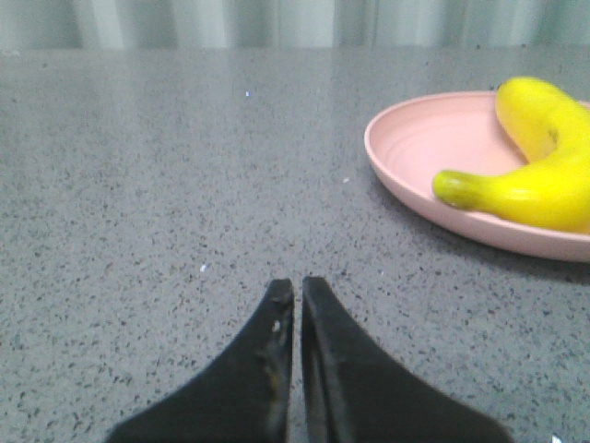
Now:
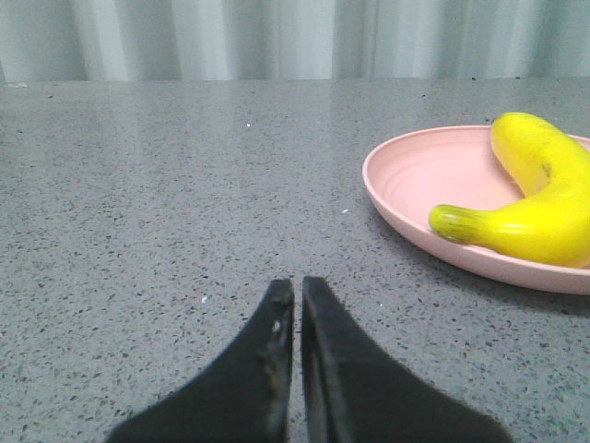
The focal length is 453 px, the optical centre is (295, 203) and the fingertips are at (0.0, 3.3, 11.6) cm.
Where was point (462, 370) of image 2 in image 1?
[464, 337]
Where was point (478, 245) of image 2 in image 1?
[483, 212]
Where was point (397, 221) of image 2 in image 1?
[400, 188]
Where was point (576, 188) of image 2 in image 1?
[584, 153]
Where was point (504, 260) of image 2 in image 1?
[508, 227]
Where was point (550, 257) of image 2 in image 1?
[556, 223]
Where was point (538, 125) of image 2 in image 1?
[545, 90]
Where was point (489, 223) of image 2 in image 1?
[494, 189]
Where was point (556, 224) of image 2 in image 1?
[562, 190]
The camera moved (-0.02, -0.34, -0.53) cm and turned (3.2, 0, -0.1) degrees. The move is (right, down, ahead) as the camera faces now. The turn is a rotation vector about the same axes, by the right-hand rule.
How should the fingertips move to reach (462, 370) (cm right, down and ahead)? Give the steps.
Match in image 1: (464, 337)
Lens distortion: small
With the camera's turn undone = (464, 337) rotated by (-3.2, 0, 0.1) degrees = (467, 365)
Parallax in x = 467 - 462 = 5 px, too small to triangulate
Depth by eye ≈ 18.4 cm
Right of the camera = (x - centre x) · depth / focal length = (462 - 295) · 18.4 / 453 = 6.8 cm
Down from the camera = (y - centre y) · depth / focal length = (370 - 203) · 18.4 / 453 = 6.8 cm
Offset = (right, down, depth) - fingertips = (6.8, 6.8, 18.4) - (0.0, 3.3, 11.6) = (6.8, 3.5, 6.8) cm
If I closed now, would that point be between the fingertips? no
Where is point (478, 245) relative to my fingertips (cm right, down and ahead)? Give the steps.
Match in image 1: (483, 212)
Lens distortion: small
With the camera's turn undone = (483, 212) rotated by (-3.2, 0, 0.1) degrees = (483, 238)
Parallax in y = 238 - 245 = -7 px, too small to triangulate
Depth by eye ≈ 21.3 cm
Right of the camera = (x - centre x) · depth / focal length = (478 - 295) · 21.3 / 453 = 8.6 cm
Down from the camera = (y - centre y) · depth / focal length = (245 - 203) · 21.3 / 453 = 2.0 cm
Offset = (right, down, depth) - fingertips = (8.6, 2.0, 21.3) - (0.0, 3.3, 11.6) = (8.6, -1.3, 9.7) cm
If I closed now, would that point be between the fingertips? no
